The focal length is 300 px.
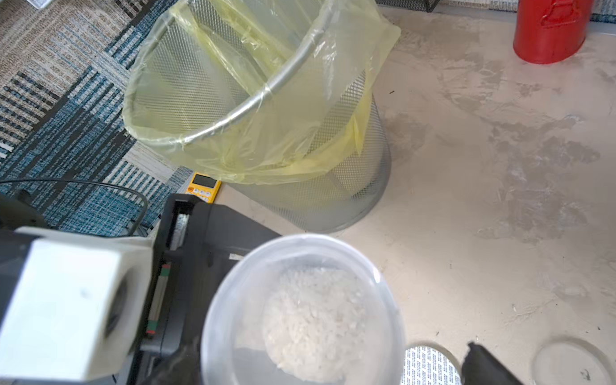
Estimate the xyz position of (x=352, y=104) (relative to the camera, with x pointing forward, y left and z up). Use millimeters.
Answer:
(298, -45, 82)

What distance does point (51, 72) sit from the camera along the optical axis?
560mm

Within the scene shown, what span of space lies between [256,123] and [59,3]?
0.518m

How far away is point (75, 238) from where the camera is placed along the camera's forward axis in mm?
90

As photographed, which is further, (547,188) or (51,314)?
(547,188)

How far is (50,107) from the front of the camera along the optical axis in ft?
1.903

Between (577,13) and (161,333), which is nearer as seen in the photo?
(161,333)

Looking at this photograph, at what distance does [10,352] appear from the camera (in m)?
0.074

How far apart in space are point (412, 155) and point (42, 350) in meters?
0.464

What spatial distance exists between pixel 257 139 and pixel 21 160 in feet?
1.879

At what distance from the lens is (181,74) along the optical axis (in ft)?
1.339

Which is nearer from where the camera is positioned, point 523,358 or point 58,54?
point 523,358

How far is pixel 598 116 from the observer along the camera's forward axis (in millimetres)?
364

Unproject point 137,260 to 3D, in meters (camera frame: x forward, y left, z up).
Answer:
(0.094, 0.050, -0.019)

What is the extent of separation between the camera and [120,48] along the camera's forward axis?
60.5 cm

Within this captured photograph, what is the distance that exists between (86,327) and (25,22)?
0.652 meters

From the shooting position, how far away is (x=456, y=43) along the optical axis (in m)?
0.520
